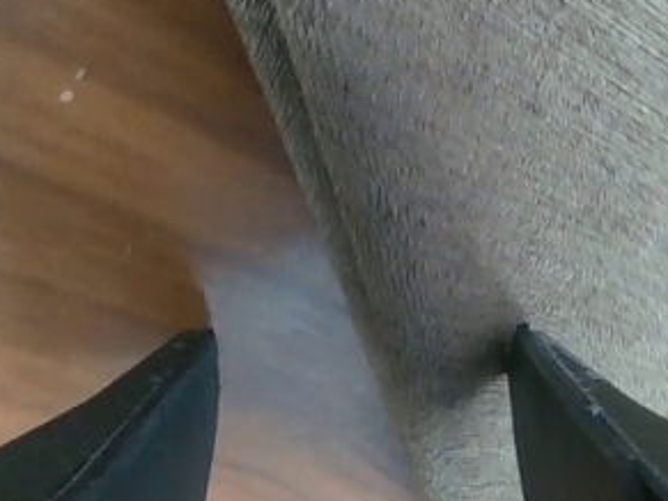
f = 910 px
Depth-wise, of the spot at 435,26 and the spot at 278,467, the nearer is the spot at 435,26.
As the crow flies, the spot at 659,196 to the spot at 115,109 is 95 mm.
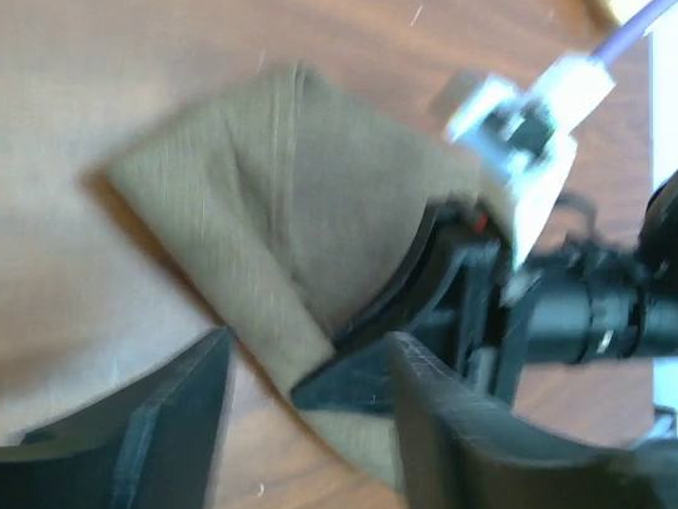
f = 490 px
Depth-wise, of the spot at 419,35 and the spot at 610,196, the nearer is the spot at 419,35.
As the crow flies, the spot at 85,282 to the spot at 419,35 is 259 mm.
